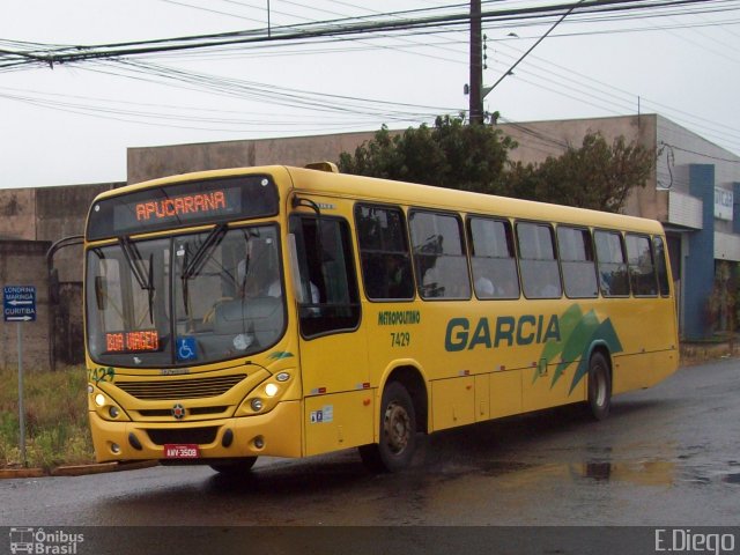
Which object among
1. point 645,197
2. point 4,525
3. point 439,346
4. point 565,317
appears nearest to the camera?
point 4,525

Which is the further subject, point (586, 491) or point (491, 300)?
point (491, 300)

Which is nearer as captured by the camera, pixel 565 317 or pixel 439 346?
pixel 439 346

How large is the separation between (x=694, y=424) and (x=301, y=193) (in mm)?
7625

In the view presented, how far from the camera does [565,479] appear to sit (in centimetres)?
1060

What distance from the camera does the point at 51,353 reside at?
2723 centimetres

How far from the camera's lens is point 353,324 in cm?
1054

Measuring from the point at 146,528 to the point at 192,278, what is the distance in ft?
7.97

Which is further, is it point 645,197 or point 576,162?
point 645,197

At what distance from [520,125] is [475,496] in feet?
105

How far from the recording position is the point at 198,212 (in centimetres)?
1027

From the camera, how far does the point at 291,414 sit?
962cm

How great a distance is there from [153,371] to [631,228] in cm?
1004

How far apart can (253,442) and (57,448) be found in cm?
527

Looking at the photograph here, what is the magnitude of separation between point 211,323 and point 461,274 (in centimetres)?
375

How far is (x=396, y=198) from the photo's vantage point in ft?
38.1

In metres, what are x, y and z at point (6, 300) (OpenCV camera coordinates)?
(-4.53, 0.28, 13.30)

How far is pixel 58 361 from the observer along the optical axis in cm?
2738

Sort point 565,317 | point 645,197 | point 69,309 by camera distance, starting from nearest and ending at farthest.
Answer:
point 565,317 → point 69,309 → point 645,197

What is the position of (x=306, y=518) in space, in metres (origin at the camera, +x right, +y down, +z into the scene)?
(-0.53, 2.04, 9.03)

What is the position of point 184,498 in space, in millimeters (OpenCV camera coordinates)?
(-1812, 2162, 10430)

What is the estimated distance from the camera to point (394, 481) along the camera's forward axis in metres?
10.8

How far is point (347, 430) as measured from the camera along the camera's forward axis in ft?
33.9
